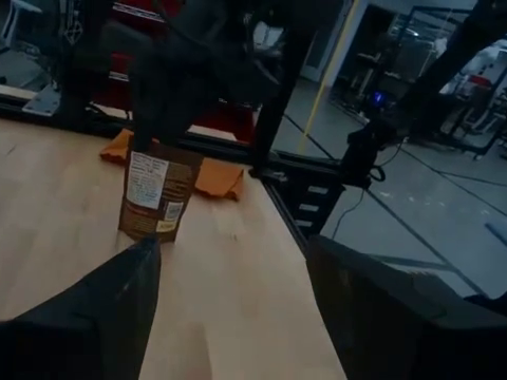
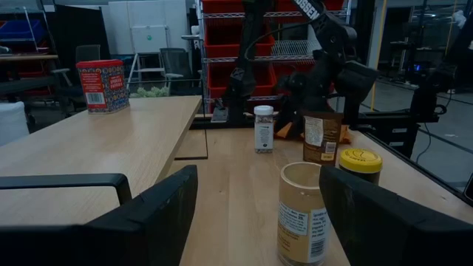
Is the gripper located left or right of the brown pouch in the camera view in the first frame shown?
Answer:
right
